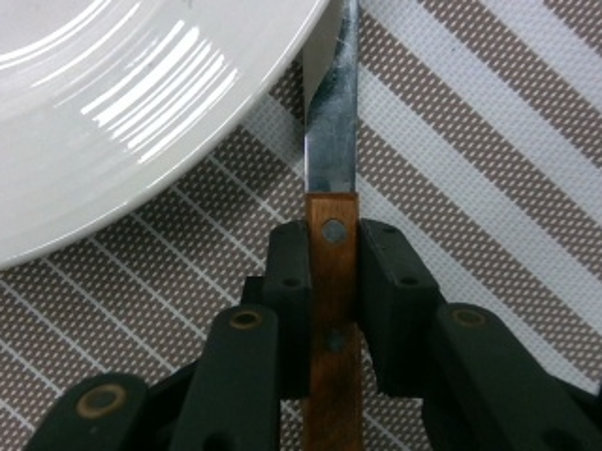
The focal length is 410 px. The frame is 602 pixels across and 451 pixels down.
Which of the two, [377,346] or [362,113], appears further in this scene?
[362,113]

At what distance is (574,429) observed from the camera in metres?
0.046

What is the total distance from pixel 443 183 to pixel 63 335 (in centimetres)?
11.5

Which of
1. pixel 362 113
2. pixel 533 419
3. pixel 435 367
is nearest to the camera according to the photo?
pixel 533 419

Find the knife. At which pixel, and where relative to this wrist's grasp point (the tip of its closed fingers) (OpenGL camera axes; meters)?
(330, 179), offset (-0.002, 0.018, 0.019)

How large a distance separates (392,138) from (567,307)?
2.73 inches

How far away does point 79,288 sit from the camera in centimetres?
11.4

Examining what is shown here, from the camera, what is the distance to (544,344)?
0.117 meters

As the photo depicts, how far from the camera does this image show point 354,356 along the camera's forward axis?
0.299ft

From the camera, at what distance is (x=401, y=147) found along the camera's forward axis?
0.368 feet

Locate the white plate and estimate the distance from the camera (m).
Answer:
[42,123], 0.092 m

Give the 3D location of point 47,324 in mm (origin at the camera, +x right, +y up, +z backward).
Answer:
(-72, -28, -114)

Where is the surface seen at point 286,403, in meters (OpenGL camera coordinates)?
(-0.003, -0.043, -0.099)

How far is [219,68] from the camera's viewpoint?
87mm

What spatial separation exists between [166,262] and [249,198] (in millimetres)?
29

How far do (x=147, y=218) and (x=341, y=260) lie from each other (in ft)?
0.185

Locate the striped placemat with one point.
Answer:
(505, 188)

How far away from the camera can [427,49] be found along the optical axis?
11.1 cm

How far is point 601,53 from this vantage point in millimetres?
112

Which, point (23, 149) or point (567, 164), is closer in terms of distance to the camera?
point (23, 149)
